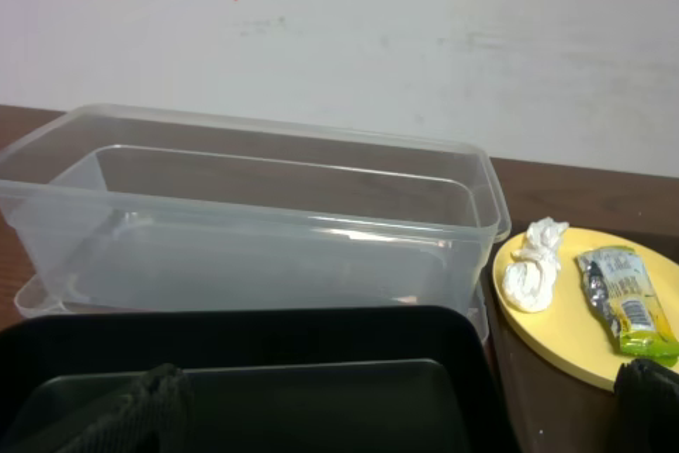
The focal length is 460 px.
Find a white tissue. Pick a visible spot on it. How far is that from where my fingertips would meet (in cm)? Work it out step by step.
Where the fingertips would meet: at (396, 386), depth ~ 9.5 cm
White tissue: at (530, 275), depth ~ 36.4 cm
Ahead = object depth - fingertip depth = 36.4 - 9.5 = 26.9 cm
Right of the fingertips ~ 10.4 cm
Down from the fingertips ~ 0.6 cm
Distance = sqrt(ahead**2 + right**2 + down**2) = sqrt(26.9**2 + 10.4**2 + 0.6**2) = 28.8 cm
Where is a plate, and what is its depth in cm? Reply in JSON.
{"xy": [561, 331], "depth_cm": 34.5}
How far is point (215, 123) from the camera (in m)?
0.379
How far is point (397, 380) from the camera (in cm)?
29.4
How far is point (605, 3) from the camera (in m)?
0.514
